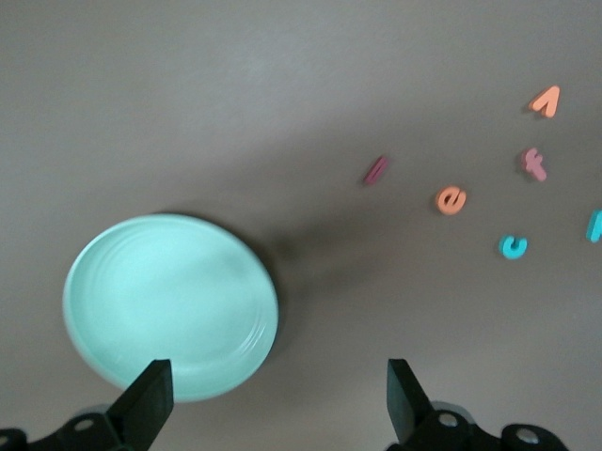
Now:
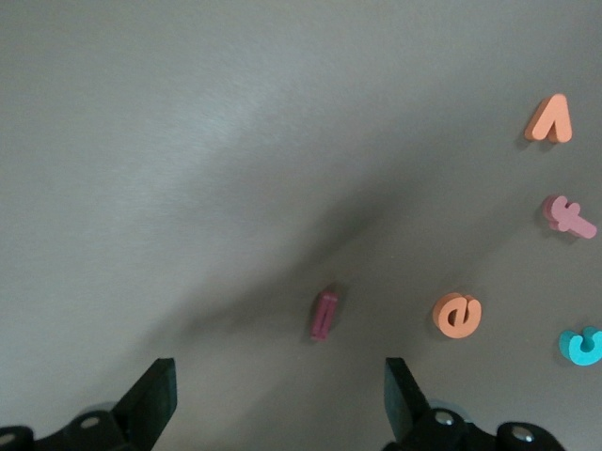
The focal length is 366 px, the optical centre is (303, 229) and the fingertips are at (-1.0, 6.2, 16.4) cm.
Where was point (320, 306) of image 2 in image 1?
[376, 163]
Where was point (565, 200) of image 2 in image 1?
[535, 152]
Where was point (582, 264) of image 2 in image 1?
[531, 196]
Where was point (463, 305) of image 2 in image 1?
[456, 193]
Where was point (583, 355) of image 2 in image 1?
[511, 251]
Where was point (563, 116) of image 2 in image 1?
[554, 100]
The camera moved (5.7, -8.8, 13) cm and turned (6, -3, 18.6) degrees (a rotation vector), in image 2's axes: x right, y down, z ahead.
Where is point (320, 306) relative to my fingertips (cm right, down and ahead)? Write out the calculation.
Same point in image 1: (376, 163)
Lens distortion: small
Without the rotation = (376, 163) rotated by (-6, 3, -18.6) degrees = (376, 178)
Disparity in y = 178 - 306 = -128 px
Pixels from centre = 178 - 229 = -51 px
Depth = (focal length × move down - pixels from centre × move ahead) / disparity = (366 × (-8.8) - (-51) × 13) / (-128) = (-3220.8 - (-663)) / (-128) = -2557.8 / (-128) = 20.0 cm
Right of the camera = (x - centre x) × depth / focal length = (320 - 303) × 20.0 / 366 = 0.9 cm
Down from the camera = (y - centre y) × depth / focal length = (306 - 229) × 20.0 / 366 = 4.2 cm
From the fingertips = (right, down, depth) - fingertips = (0.9, 4.2, 20.0) - (-1.0, 6.2, 16.4) = (1.9, -2.0, 3.6) cm
Between the fingers? no
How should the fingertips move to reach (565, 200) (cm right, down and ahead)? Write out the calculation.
Same point in image 1: (535, 152)
Lens distortion: small
Without the rotation = (535, 152) rotated by (-6, 3, -18.6) degrees = (524, 116)
Disparity in y = 116 - 200 = -84 px
Pixels from centre = 116 - 229 = -113 px
Depth = (focal length × move down - pixels from centre × move ahead) / disparity = (366 × (-8.8) - (-113) × 13) / (-84) = (-3220.8 - (-1469)) / (-84) = -1751.8 / (-84) = 20.9 cm
Right of the camera ≈ 15.2 cm
Down from the camera ≈ -1.7 cm
From the fingertips = (right, down, depth) - fingertips = (15.2, -1.7, 20.9) - (-1.0, 6.2, 16.4) = (16.2, -7.9, 4.5) cm
Between the fingers? no
